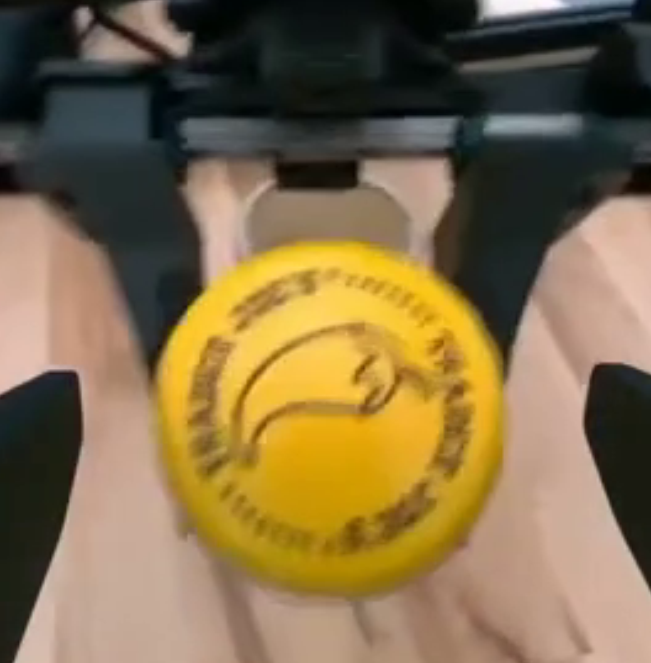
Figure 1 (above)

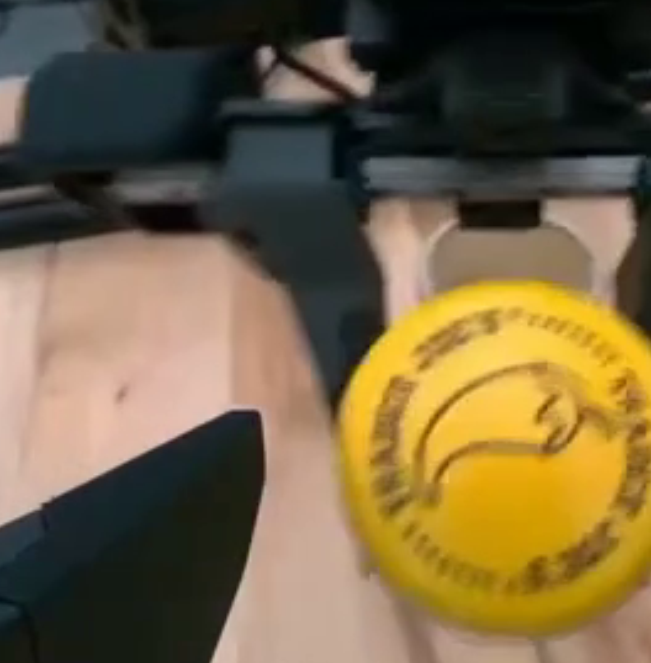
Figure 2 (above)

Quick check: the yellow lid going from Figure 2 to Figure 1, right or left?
left
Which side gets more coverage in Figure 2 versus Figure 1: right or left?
left
